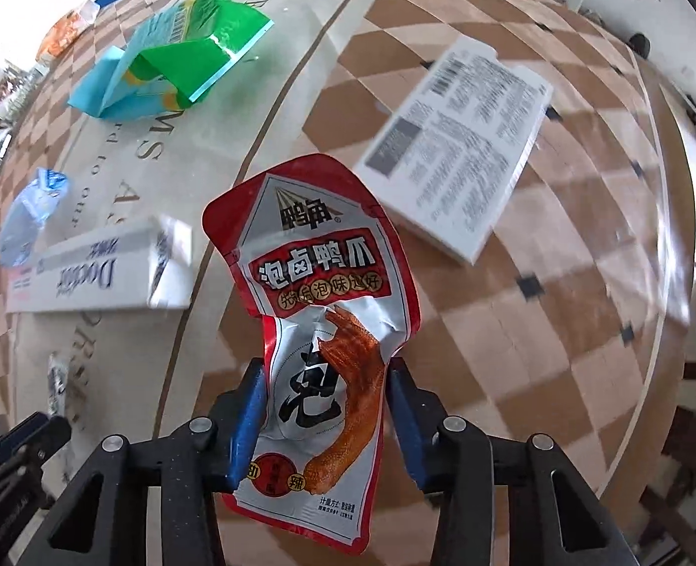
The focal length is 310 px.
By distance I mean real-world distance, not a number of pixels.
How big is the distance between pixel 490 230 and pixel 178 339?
0.567 feet

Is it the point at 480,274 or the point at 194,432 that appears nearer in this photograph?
the point at 194,432

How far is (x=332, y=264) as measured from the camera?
109 mm

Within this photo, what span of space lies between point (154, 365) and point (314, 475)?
0.386 ft

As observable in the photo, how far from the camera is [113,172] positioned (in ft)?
0.554

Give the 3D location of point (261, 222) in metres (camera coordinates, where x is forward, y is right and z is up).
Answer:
(0.108, -0.031, 0.022)

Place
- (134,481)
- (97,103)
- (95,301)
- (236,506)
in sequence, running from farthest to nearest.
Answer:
(97,103)
(95,301)
(236,506)
(134,481)

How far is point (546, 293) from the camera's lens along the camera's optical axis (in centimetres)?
13.5

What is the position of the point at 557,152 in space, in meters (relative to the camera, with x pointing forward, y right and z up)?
(0.142, 0.127, 0.077)

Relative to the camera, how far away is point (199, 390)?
0.145 meters

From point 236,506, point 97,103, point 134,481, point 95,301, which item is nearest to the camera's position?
point 134,481

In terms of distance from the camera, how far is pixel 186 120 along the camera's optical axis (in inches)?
6.53

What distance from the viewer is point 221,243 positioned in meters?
0.111

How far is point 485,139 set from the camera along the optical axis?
13.6cm

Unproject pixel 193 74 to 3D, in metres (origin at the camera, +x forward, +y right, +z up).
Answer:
(0.129, -0.085, 0.120)

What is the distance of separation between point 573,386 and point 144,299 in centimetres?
22.0

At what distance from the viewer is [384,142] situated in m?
0.140

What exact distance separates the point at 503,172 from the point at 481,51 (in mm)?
94

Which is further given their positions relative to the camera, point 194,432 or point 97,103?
point 97,103

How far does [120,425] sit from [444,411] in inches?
7.76

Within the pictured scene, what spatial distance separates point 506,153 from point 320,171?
10.2 cm

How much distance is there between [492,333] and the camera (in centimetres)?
13.5

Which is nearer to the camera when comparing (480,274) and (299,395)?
(299,395)
